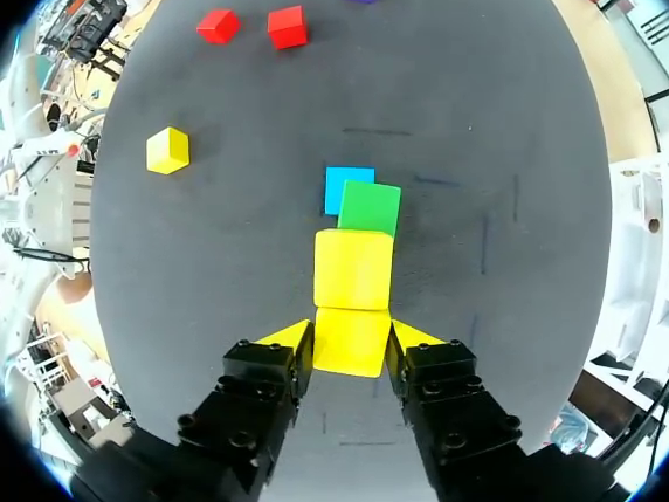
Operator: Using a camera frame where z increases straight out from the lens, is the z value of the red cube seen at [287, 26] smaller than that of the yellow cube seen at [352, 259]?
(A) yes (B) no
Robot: B
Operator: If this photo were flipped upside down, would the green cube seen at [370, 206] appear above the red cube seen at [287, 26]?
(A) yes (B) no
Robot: A
